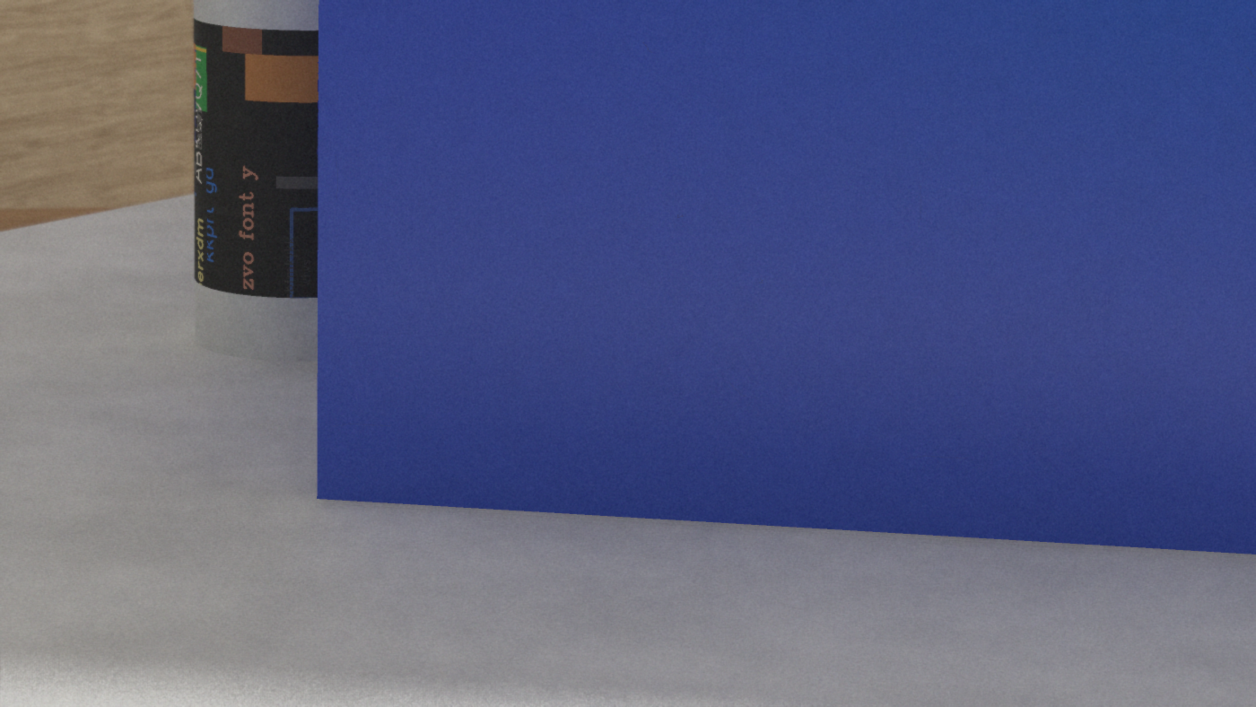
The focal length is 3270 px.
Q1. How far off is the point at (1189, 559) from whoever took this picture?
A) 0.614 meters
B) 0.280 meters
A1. A

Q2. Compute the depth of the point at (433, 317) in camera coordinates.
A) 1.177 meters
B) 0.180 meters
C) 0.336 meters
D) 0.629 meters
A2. D

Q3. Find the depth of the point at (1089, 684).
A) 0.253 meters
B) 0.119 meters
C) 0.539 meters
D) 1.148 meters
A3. C

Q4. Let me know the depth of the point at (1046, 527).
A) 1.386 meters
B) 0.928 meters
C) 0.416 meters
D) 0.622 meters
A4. D

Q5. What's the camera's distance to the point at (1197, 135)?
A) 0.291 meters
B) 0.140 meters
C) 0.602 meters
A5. C

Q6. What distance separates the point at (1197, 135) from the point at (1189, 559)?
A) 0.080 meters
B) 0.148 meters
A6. A

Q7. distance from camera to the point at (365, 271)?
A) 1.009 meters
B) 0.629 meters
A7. B

